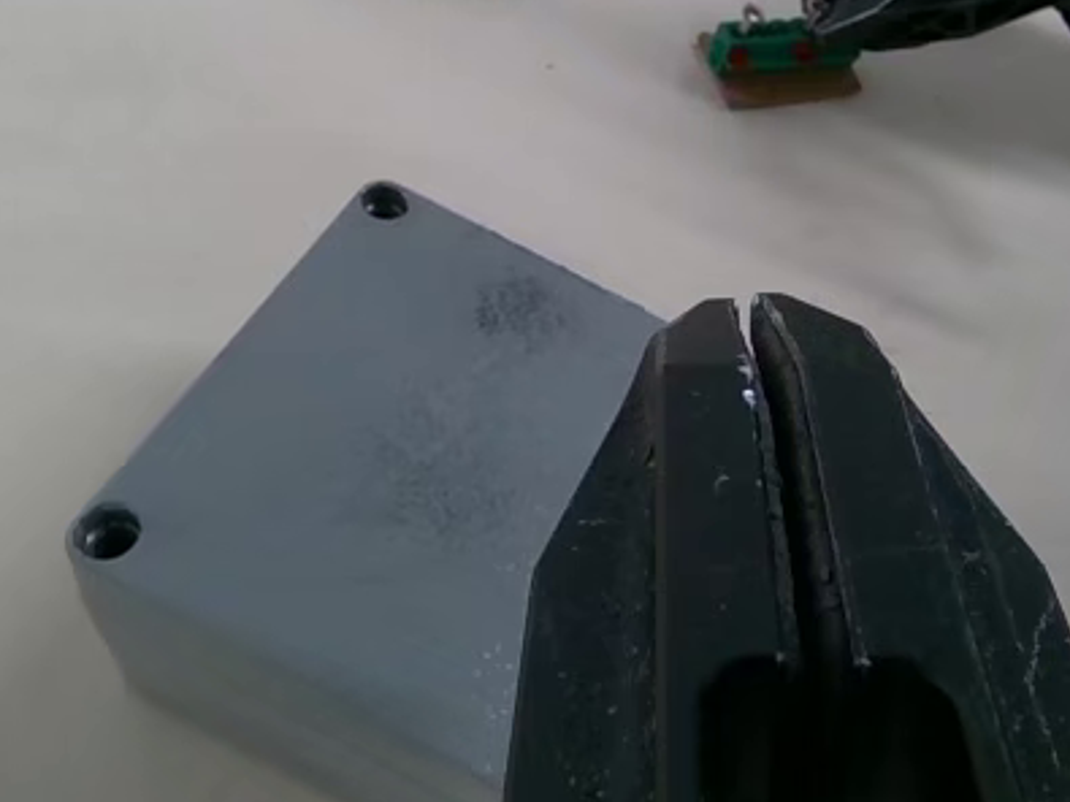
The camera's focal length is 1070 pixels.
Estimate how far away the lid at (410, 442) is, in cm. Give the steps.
Real size ≈ 8.9 cm
Edge pixels: (253, 748), (513, 245)
Size in the image = √((513 - 253)² + (748 - 245)²) = 566 px
Distance from the camera = focal length · real size / size in the image = 1070 · 8.9 / 566 = 16.8 cm
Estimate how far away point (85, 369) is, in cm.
20.8
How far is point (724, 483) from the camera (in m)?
0.07
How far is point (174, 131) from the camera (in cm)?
24.9
